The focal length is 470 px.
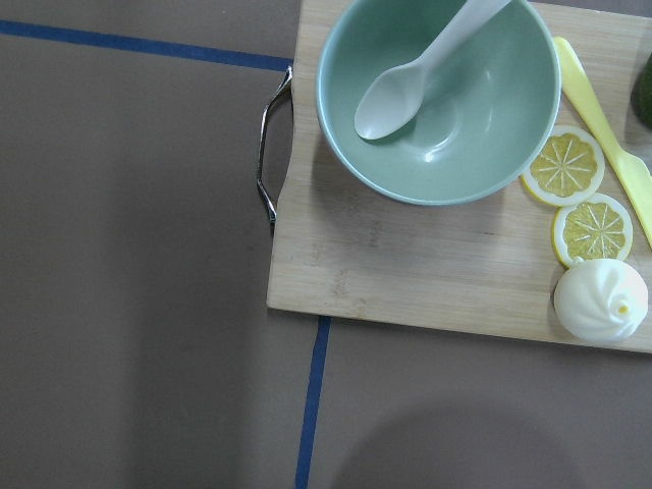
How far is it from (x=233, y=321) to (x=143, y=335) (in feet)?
0.22

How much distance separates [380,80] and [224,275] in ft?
0.57

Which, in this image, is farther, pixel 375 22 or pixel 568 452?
pixel 568 452

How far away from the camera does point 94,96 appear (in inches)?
13.61

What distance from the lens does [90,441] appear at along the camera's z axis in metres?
0.35

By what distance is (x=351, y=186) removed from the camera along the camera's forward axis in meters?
0.34

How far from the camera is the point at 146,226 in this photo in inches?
13.68

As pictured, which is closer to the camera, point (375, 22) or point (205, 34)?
point (375, 22)

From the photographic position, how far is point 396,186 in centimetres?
28.4

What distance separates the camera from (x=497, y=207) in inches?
13.52

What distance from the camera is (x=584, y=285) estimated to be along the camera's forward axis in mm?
321

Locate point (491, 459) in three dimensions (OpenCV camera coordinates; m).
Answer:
(0.123, 0.163, 0.352)

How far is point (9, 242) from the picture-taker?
13.69 inches

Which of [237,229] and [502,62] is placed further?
[237,229]

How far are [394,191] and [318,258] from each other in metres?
0.09

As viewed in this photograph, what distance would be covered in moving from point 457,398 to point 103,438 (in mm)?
266

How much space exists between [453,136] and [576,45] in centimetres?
12.1

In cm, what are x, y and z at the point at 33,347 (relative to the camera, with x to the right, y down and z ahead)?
(-21.9, 7.8, 35.0)

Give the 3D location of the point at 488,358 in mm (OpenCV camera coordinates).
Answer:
(120, 86, 350)

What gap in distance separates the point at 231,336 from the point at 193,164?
13.0cm

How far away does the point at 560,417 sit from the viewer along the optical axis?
352 mm
